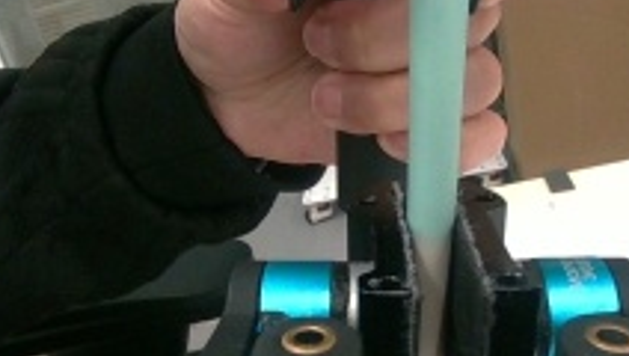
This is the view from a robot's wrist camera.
Which is nearer to us in this shot, pixel (535, 191) or pixel (90, 235)? Answer in a sentence.
=> That's pixel (90, 235).
Which one is closer up, pixel (158, 78) or pixel (81, 262)? Answer in a sentence.
=> Pixel (158, 78) is closer to the camera.
Tell me if pixel (111, 354) is beyond 8.9 inches from the camera. Reply YES or NO.
=> YES
i need the depth for pixel (402, 223)
Answer in a sentence.
=> It's roughly 3.7 inches from the lens.
Length of the straight line joining pixel (158, 78) and pixel (90, 235)? Tell me briefly.
=> Around 3.5 inches.
